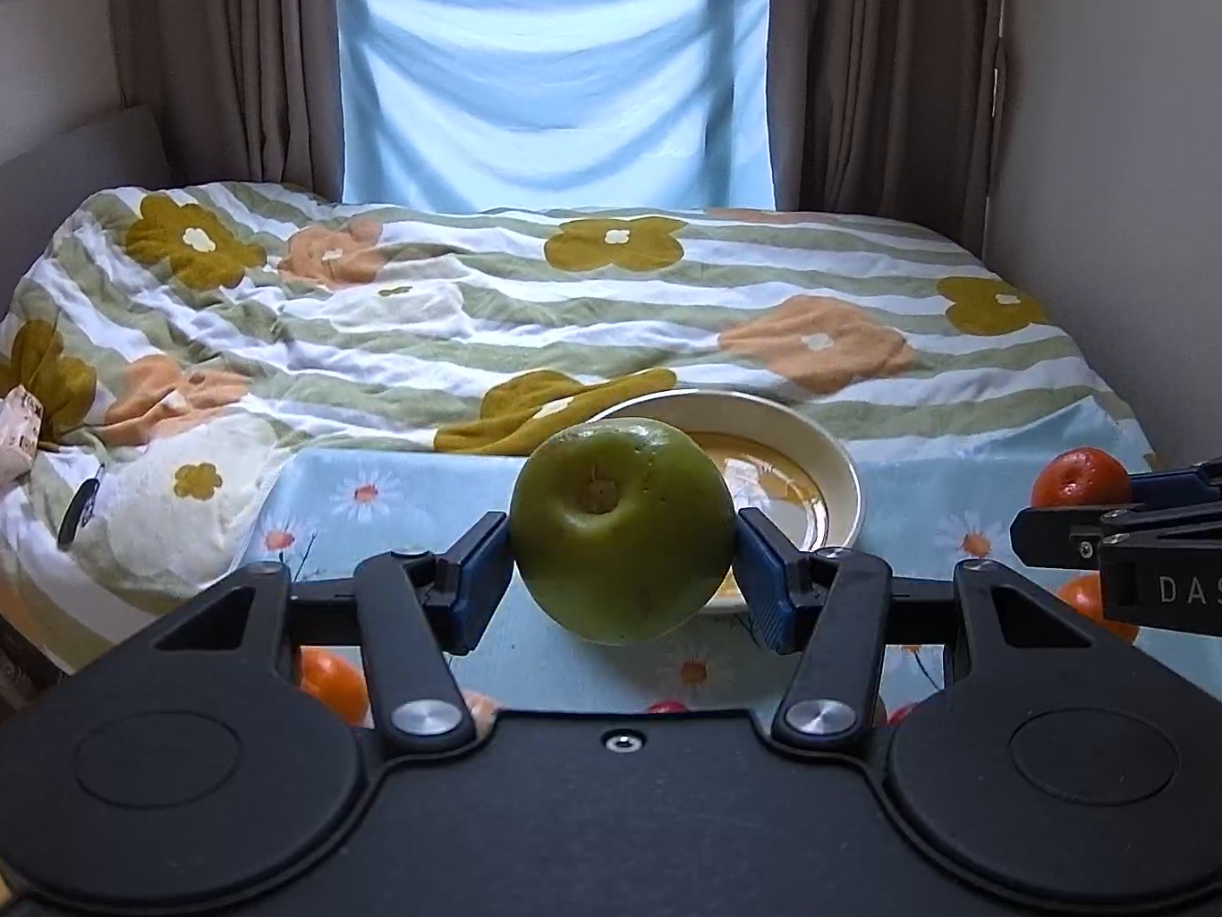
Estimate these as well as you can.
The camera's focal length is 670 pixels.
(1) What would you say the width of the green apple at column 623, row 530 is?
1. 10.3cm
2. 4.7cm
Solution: 2.
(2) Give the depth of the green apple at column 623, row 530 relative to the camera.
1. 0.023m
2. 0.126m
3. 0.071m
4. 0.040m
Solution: 2.
